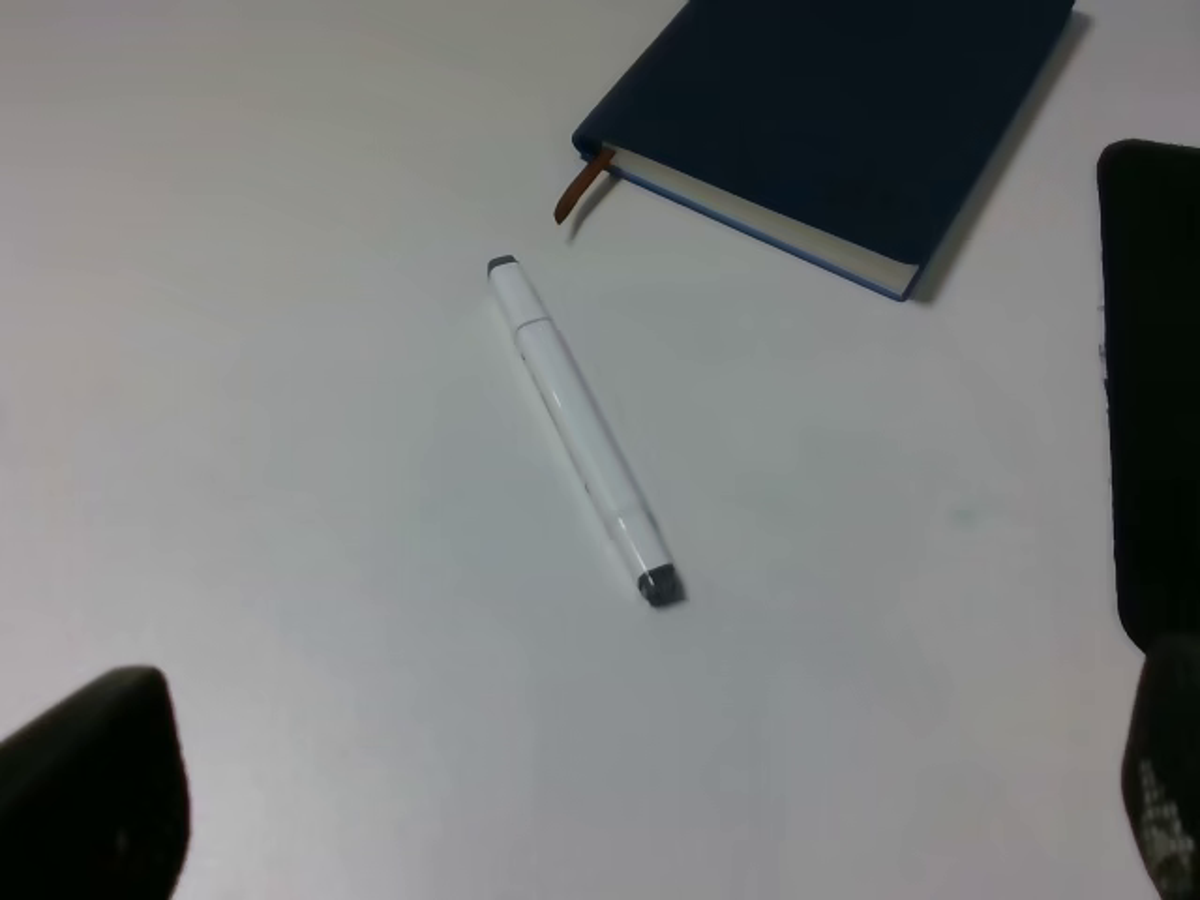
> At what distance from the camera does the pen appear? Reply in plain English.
Roughly 415 mm from the viewpoint.
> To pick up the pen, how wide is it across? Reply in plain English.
17 mm wide.
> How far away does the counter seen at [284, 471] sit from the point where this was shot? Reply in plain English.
Looks like 407 mm.
